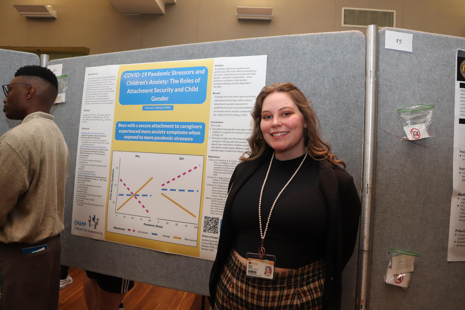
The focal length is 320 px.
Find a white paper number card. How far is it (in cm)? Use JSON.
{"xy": [398, 41], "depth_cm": 154.8}
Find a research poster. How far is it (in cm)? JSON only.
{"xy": [162, 150], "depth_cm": 186.0}
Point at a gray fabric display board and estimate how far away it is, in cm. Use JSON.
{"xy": [286, 63], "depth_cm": 167.4}
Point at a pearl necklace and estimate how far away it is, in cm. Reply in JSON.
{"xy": [274, 203], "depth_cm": 128.2}
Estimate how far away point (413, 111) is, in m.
1.517
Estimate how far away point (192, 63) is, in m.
1.851
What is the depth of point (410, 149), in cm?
152.7
